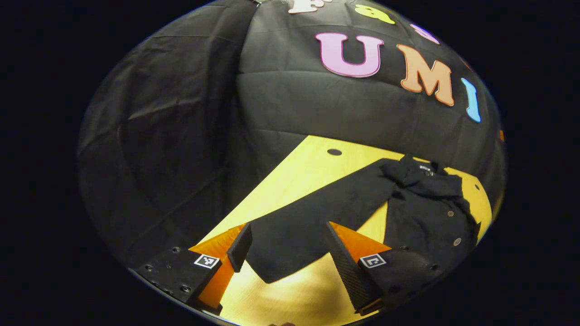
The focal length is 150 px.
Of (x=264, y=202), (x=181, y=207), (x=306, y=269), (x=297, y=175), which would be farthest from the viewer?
(x=181, y=207)

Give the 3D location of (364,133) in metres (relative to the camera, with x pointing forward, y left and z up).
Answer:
(0.570, -0.334, 0.161)

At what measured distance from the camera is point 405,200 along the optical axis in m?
0.226

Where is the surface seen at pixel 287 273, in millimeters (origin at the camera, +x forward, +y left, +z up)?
(137, 4, -163)

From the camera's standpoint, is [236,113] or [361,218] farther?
[236,113]

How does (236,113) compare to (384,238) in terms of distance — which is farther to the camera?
(236,113)

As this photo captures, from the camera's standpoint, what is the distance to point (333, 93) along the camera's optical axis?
528mm

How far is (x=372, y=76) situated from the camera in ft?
1.372

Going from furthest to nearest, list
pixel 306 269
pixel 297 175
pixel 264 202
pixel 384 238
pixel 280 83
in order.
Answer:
pixel 280 83 → pixel 297 175 → pixel 264 202 → pixel 384 238 → pixel 306 269

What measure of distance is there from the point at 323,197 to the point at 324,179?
2.65 inches

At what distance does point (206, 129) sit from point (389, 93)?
0.780 meters

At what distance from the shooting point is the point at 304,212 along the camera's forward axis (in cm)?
23.9

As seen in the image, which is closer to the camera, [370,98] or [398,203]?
[398,203]

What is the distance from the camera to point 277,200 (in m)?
0.267

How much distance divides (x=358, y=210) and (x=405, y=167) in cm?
24.0

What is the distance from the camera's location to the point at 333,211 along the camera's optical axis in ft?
0.780

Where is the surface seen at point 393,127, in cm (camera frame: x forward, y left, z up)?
(49.7, -46.5, 18.8)

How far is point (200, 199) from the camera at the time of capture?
0.494 meters

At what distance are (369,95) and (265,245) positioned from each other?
0.667 m

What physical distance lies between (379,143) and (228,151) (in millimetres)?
728

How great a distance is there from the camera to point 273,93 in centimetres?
61.4

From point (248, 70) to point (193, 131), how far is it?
46.9 cm

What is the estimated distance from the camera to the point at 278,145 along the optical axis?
0.757 m
